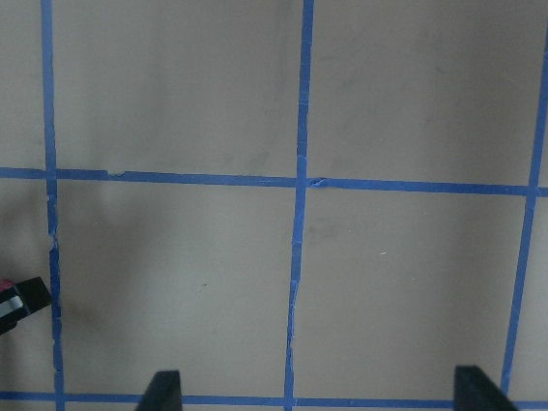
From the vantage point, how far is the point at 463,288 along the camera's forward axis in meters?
0.47

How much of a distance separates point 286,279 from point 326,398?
5.55 inches

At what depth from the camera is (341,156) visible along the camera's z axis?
0.45 meters

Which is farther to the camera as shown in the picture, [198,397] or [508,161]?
[198,397]

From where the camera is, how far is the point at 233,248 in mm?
456

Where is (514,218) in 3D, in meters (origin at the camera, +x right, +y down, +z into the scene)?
(0.247, 0.013, 0.457)

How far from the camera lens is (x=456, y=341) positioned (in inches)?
18.67

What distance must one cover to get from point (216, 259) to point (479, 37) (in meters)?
0.34

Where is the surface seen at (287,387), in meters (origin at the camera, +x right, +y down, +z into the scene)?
(0.015, 0.196, 0.477)

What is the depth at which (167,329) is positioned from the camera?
466 mm

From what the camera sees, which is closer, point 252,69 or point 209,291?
point 252,69

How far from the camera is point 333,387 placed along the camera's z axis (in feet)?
1.57

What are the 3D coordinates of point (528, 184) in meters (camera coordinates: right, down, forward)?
(0.258, -0.022, 0.452)

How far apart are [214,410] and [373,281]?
0.22 metres

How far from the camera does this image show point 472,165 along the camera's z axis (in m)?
0.45

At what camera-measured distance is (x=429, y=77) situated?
0.44 metres

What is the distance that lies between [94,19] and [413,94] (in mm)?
310

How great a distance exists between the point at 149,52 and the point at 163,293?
9.32 inches

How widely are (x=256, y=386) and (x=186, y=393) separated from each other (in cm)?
7.6

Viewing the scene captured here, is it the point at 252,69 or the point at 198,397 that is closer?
the point at 252,69

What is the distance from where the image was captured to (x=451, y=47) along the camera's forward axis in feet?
1.42
